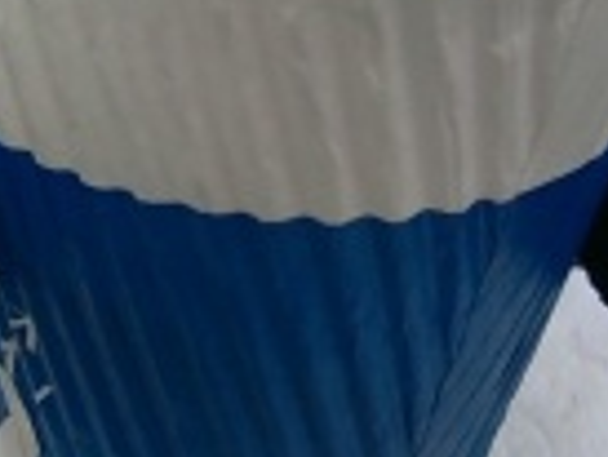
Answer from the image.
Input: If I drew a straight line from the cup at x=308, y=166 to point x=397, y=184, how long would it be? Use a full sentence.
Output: The straight-line distance between the cup at x=308, y=166 and point x=397, y=184 is 0.6 centimetres.
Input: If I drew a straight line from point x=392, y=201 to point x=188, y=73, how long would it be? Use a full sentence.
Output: The straight-line distance between point x=392, y=201 and point x=188, y=73 is 1.7 centimetres.
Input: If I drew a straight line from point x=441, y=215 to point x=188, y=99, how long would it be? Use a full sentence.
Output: The straight-line distance between point x=441, y=215 and point x=188, y=99 is 2.0 centimetres.
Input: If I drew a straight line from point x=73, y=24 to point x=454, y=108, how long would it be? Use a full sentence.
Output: The straight-line distance between point x=73, y=24 and point x=454, y=108 is 2.5 centimetres.
